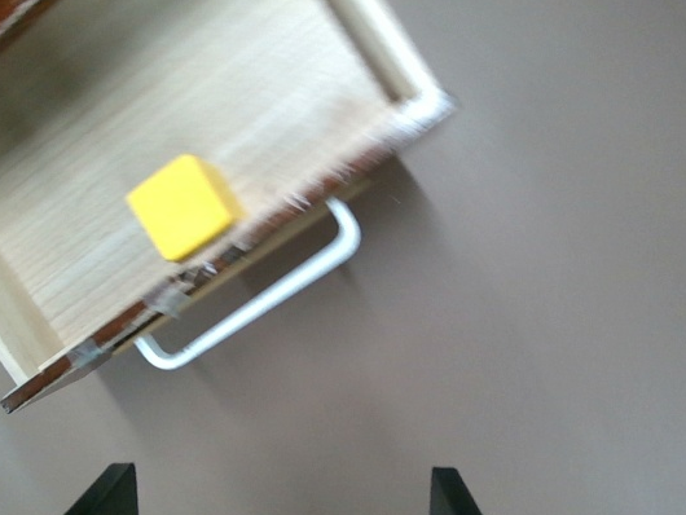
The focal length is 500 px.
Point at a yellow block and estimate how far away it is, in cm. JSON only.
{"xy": [184, 205], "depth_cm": 30.3}
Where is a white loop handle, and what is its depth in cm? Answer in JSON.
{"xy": [342, 246], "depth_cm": 33.0}
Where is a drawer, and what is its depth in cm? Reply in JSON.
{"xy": [294, 84], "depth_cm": 33.3}
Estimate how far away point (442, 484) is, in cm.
13.4
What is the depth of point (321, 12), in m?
0.325
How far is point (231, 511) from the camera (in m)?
0.486
